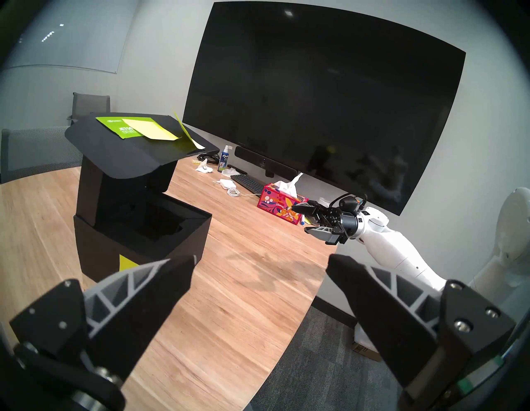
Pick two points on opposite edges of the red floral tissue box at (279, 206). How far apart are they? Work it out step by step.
Physical size ≈ 12.2 cm
Edges: (276, 215), (286, 193)
Apparent size = √((286 − 276)² + (215 − 193)²) = 24 px
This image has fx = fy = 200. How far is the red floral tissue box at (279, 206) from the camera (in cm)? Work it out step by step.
Distance from the camera = focal length × physical size ÷ apparent size = 200 × 12.2 ÷ 24 = 101.7 cm
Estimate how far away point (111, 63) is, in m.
1.894
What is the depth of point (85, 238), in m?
0.342
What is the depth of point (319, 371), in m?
1.066
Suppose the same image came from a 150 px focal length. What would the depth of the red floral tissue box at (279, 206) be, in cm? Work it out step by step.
Distance from the camera = focal length × physical size ÷ apparent size = 150 × 12.2 ÷ 24 = 76.2 cm
